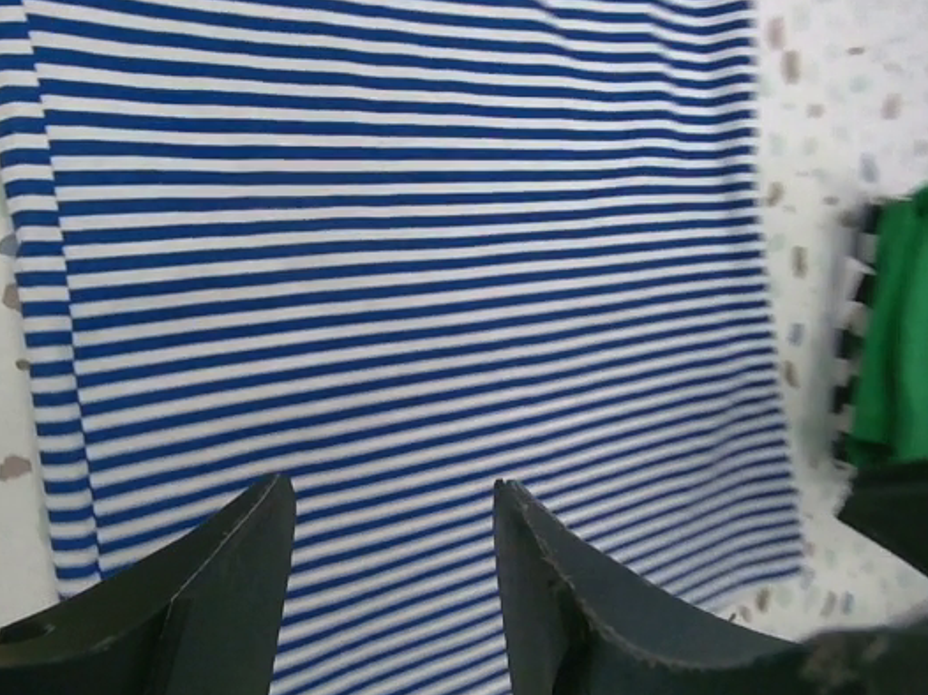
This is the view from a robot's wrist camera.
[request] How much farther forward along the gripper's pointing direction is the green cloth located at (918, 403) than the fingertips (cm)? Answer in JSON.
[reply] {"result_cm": 17}
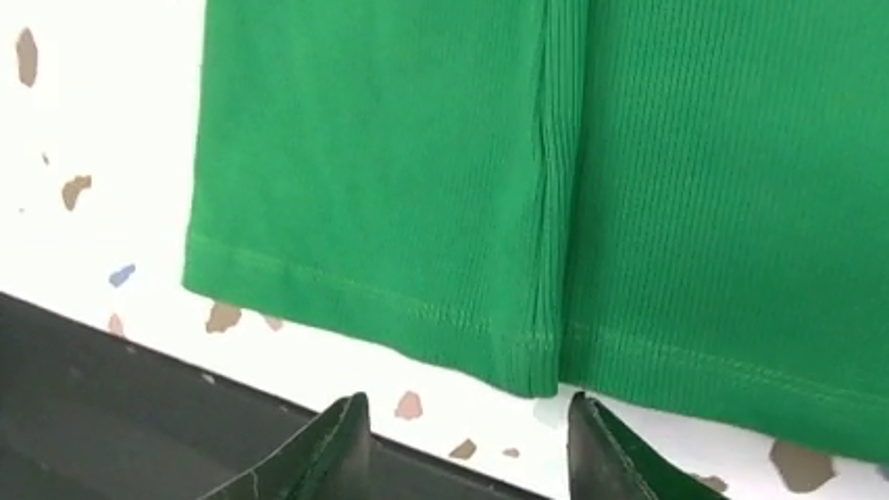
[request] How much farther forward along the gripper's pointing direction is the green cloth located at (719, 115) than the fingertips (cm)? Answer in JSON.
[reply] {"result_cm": 6}
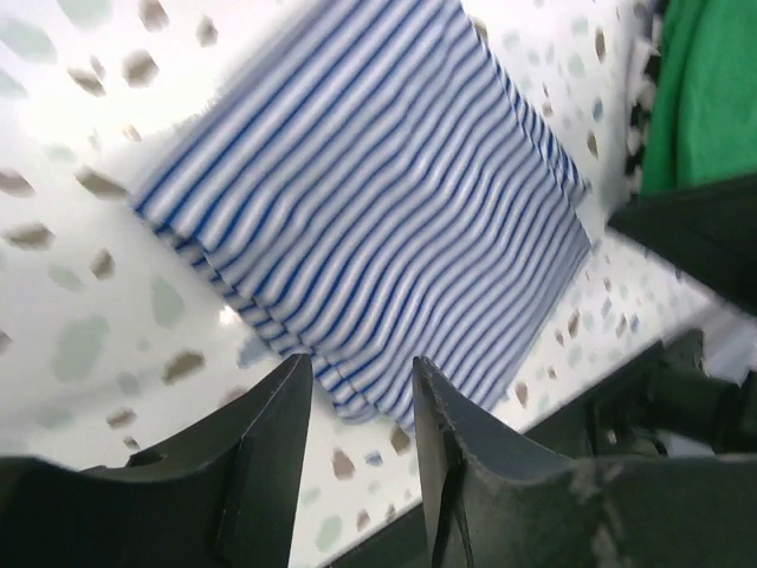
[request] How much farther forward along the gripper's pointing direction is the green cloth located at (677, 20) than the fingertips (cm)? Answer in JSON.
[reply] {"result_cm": 28}
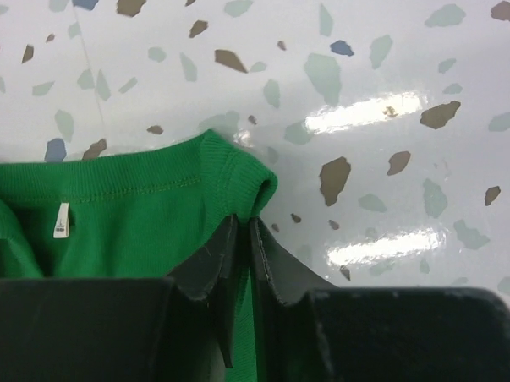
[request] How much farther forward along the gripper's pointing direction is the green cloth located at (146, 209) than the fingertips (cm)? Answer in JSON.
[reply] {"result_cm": 2}
